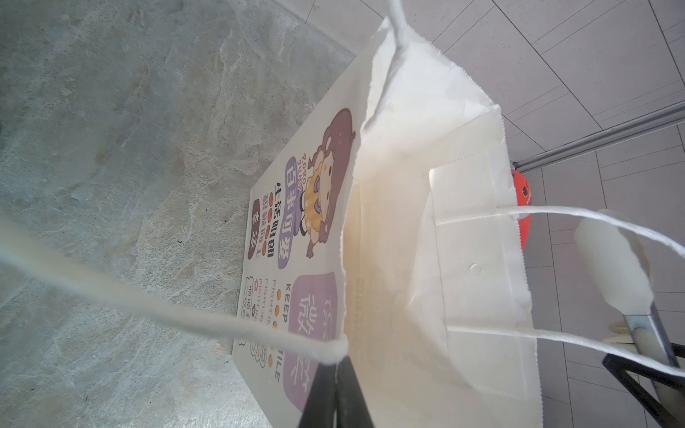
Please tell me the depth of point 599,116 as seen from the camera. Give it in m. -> 0.600 meters
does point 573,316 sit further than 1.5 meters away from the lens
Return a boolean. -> false
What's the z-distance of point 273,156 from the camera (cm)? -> 37.2 centimeters
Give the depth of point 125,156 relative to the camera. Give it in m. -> 0.279 meters
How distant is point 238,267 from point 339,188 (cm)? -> 25.2 centimeters
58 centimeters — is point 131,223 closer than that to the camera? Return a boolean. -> true
